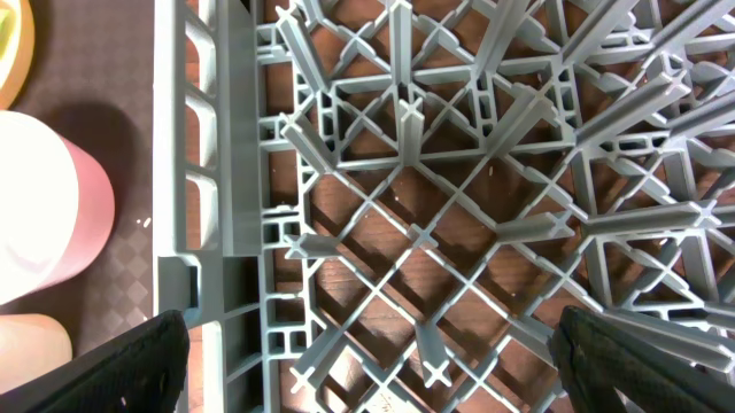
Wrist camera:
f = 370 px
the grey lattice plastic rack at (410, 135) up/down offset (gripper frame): up: 2.6 cm
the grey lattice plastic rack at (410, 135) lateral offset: right: 2.2 cm
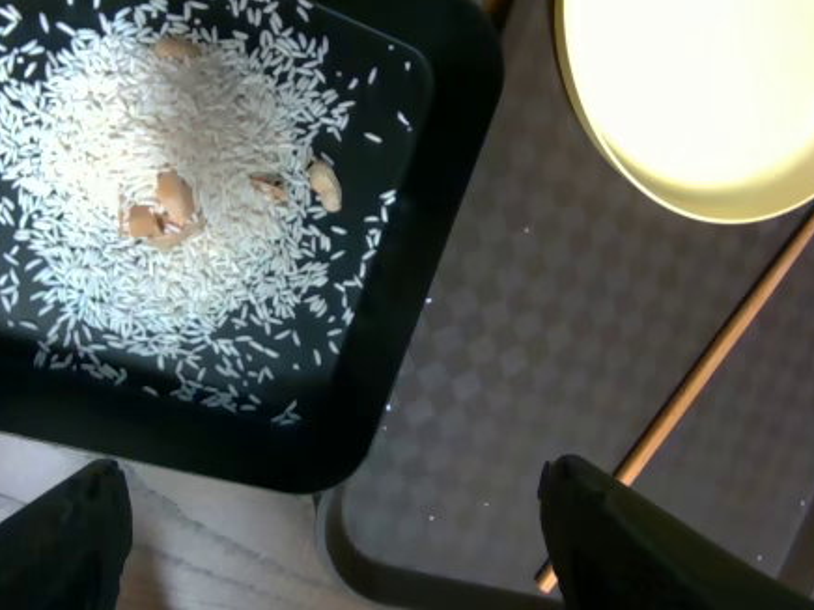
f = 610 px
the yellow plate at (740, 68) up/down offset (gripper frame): up: 3.6 cm
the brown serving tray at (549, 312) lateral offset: right: 10.1 cm
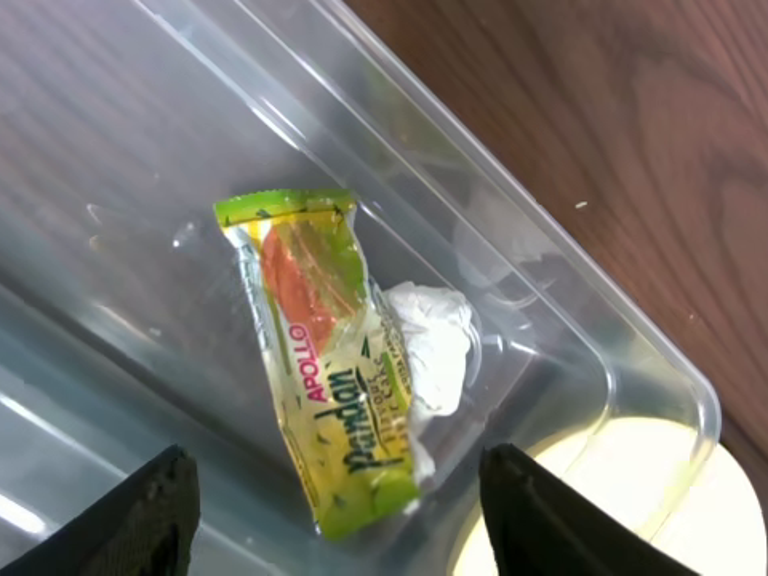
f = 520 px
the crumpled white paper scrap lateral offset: right: 4.1 cm
